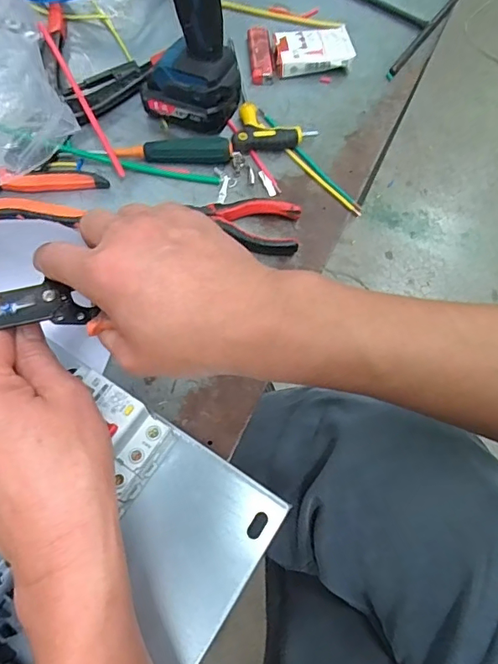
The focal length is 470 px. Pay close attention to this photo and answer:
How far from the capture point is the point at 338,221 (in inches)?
18.31

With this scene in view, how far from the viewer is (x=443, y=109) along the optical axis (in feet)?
4.259

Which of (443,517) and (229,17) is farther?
(229,17)

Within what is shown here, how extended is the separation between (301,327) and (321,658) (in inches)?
11.55

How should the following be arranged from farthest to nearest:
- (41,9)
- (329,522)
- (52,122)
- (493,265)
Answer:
(493,265), (41,9), (52,122), (329,522)

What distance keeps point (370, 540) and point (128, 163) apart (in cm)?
40.1

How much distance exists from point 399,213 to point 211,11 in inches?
37.23

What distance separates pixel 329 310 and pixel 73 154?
359mm

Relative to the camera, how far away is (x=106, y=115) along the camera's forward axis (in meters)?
0.506

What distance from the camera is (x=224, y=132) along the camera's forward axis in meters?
0.506

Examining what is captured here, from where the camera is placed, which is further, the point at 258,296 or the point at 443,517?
the point at 443,517

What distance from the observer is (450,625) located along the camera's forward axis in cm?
31.1

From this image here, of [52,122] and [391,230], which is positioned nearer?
[52,122]

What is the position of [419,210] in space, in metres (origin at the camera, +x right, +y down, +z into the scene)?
(0.459, -0.328, 1.273)

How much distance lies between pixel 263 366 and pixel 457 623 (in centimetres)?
22.7

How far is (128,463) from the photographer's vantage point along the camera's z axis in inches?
12.10

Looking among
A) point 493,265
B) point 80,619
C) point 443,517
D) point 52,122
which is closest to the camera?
point 80,619

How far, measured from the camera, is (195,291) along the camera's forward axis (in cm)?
23.9

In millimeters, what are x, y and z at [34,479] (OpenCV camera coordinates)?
(-100, 69, 221)

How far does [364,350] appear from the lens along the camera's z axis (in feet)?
0.764

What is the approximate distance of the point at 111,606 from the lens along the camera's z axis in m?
0.217

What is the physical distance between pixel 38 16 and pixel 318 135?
349 mm

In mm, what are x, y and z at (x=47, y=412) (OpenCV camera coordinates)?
(-99, 40, 233)
